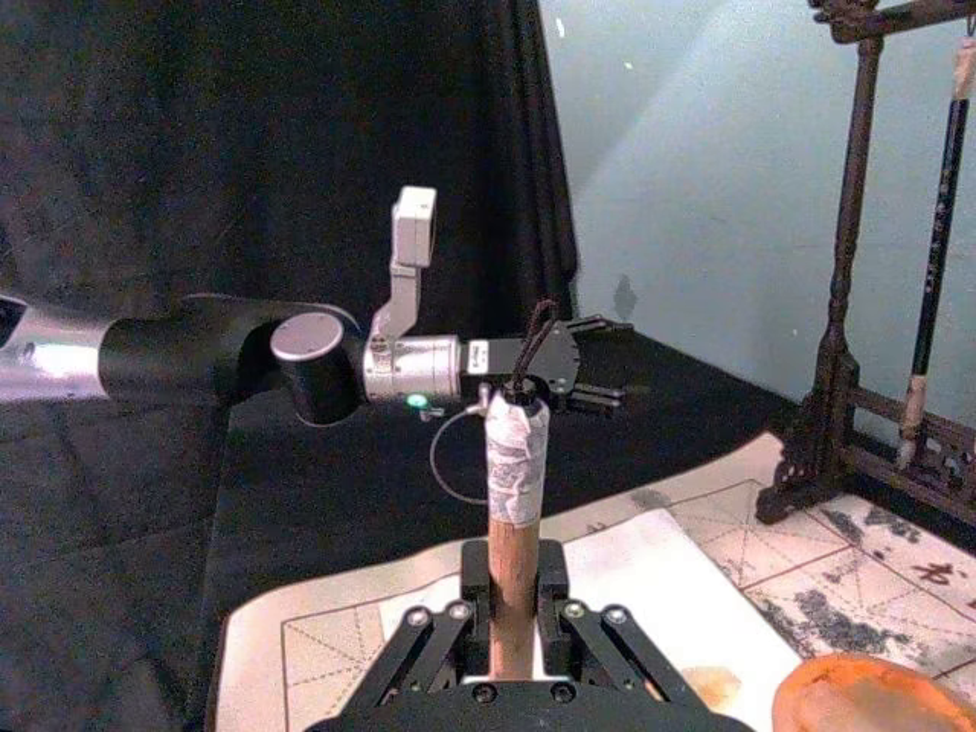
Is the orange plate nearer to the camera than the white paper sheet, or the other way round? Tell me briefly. The orange plate is closest.
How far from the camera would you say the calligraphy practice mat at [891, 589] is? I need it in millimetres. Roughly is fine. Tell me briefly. Roughly 386 mm.
